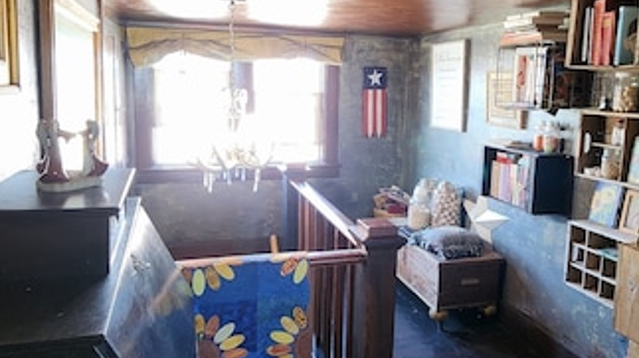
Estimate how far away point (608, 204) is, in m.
2.784
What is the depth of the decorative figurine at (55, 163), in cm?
117.3
